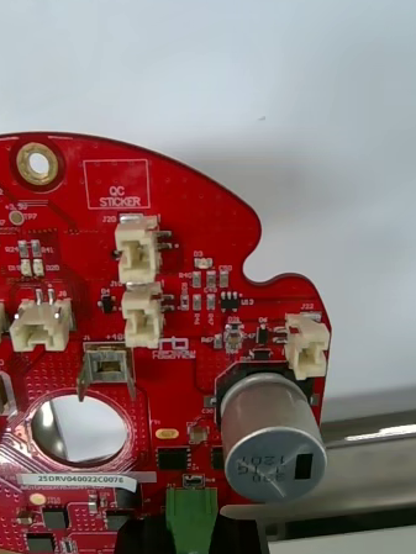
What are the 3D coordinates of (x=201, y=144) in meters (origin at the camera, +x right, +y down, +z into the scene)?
(-0.002, -0.035, 0.132)

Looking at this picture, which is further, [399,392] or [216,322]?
[399,392]

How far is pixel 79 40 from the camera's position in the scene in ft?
0.40

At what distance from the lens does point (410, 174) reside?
0.14 metres

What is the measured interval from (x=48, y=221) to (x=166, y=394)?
1.51 inches

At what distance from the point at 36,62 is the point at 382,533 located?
21.3 cm

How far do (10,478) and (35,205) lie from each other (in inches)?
2.37

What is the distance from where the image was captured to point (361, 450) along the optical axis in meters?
0.16

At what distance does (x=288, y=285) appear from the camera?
84mm

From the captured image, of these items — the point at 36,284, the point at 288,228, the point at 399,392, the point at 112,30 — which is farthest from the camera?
the point at 399,392

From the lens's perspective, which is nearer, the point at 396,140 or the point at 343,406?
the point at 396,140

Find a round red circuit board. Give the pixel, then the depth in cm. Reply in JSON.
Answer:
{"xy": [95, 330], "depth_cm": 8.6}

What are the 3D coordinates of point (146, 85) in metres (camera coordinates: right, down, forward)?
(-0.016, -0.048, 0.125)

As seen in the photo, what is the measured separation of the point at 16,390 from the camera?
9.1cm

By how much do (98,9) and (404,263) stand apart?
0.11 meters

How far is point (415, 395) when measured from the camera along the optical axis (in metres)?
0.17

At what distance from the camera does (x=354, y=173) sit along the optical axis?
0.14 metres

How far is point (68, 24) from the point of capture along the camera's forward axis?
11.9 centimetres
